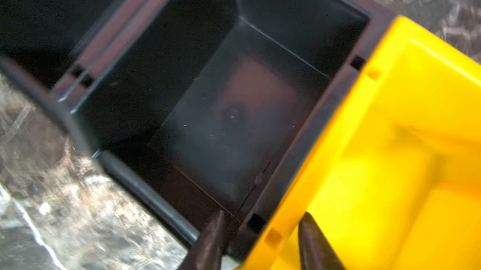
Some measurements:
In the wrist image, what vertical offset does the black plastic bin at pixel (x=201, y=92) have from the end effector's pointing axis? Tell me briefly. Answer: Move 26 mm up.
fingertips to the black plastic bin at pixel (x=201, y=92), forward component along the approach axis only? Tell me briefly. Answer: It's 103 mm.
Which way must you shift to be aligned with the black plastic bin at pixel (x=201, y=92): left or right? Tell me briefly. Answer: Easy: left.
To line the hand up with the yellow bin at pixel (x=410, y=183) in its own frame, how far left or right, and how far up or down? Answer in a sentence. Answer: It's 129 mm right and 32 mm down in the gripper's frame.
